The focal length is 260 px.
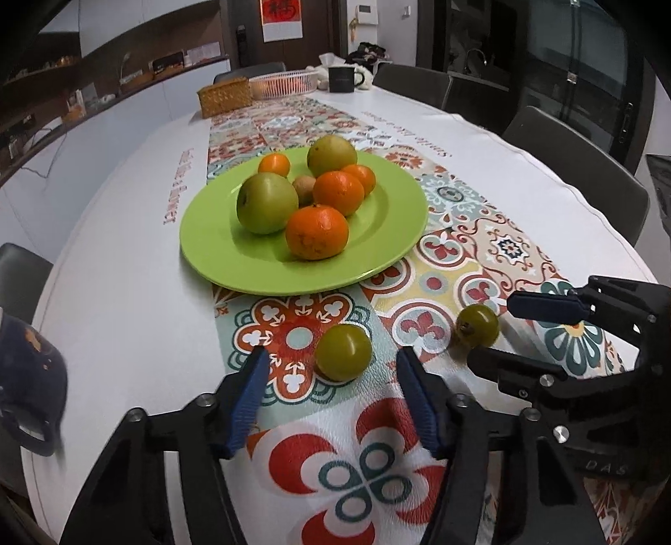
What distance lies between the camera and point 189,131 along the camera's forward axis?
19.89 inches

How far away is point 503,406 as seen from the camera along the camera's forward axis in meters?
0.11

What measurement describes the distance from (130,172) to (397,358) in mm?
600

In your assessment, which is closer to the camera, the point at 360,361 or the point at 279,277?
the point at 360,361

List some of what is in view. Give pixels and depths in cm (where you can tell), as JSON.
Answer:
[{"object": "green plate", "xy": [390, 235], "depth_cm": 18.0}, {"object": "dark blue mug", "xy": [29, 386]}]

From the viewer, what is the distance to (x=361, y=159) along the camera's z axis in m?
0.26

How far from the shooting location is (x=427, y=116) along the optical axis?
1.542ft

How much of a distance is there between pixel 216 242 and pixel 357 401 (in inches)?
6.08

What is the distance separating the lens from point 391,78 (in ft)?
2.21

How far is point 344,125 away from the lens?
39.8cm

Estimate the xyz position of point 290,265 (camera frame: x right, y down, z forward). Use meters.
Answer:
(-0.028, -0.013, 0.168)

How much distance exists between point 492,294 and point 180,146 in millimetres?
592

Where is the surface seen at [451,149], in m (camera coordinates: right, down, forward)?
(0.186, -0.213, 0.334)

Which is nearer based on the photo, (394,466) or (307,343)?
(394,466)

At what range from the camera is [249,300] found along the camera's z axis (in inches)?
6.56

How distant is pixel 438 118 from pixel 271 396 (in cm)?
62.7

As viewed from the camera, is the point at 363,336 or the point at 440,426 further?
the point at 363,336

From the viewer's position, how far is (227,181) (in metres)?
0.24
